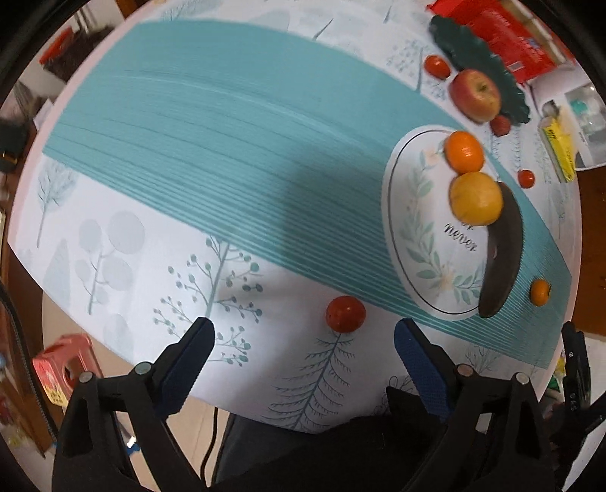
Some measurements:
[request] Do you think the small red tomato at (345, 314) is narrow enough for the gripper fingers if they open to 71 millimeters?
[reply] Yes
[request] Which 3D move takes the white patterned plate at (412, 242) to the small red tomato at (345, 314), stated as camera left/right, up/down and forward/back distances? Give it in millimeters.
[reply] Left by 65 millimeters; down by 53 millimeters; back by 27 millimeters
